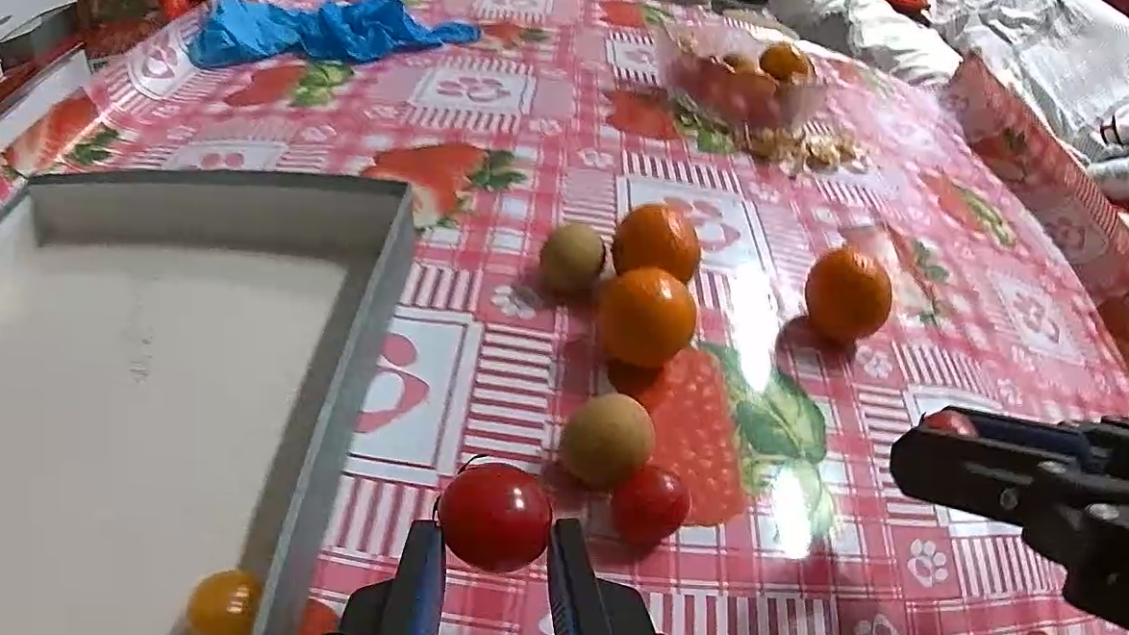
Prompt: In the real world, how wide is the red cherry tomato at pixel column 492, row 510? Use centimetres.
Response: In reality, the red cherry tomato at pixel column 492, row 510 is 2.3 cm wide.

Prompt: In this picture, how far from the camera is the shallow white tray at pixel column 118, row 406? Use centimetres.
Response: The shallow white tray at pixel column 118, row 406 sits 17.9 cm from the camera.

